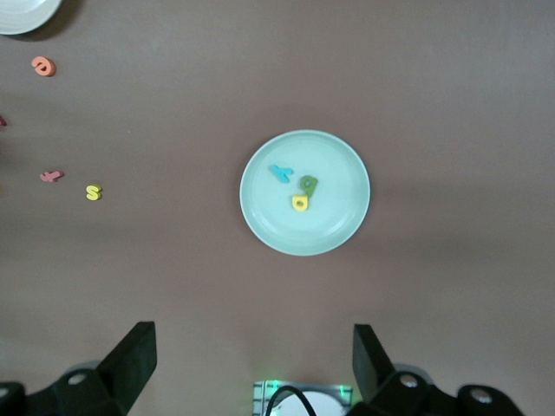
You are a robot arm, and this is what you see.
How far is the surface at (207, 300) from where the picture was taken?
60.3 centimeters

I want to know how far the surface at (330, 238) is from the surface at (337, 50).
28.0 centimeters

Give me the depth of the surface at (330, 238).
54.2 centimeters

Where along the depth axis is the surface at (164, 269), counting from the camera?
58.6 centimeters

Which has the larger depth value, the surface at (397, 152) or the surface at (114, 333)?
the surface at (114, 333)

Give me the depth of the surface at (337, 50).
46.8 centimeters

